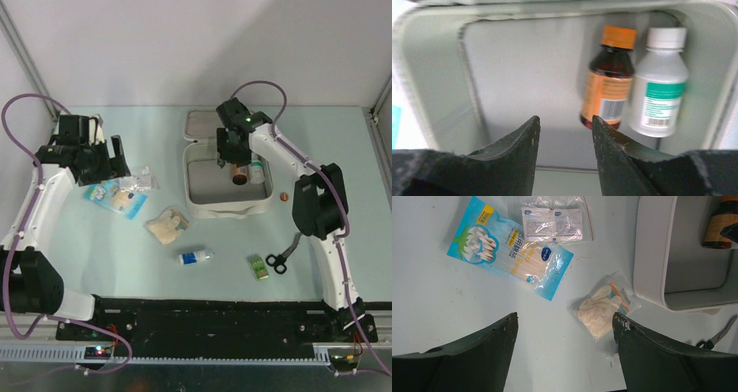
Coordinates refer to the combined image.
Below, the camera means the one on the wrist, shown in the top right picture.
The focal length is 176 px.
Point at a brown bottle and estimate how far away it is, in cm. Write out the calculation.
Position in the image: (608, 77)
Opposite edges: (588, 74), (631, 82)
Size in the image = sqrt((631 - 588)^2 + (82 - 74)^2) = 44 px
Actual size ≈ 4.1 cm
Depth = focal length * actual size / size in the image = 176 * 4.1 / 44 = 16.4 cm
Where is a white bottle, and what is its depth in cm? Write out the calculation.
Position in the image: (659, 81)
Opposite edges: (648, 136), (671, 27)
Size in the image = sqrt((671 - 648)^2 + (136 - 27)^2) = 111 px
Actual size ≈ 10.1 cm
Depth = focal length * actual size / size in the image = 176 * 10.1 / 111 = 16.0 cm
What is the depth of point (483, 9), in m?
0.118
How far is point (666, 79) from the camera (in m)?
0.150
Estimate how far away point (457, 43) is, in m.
0.203
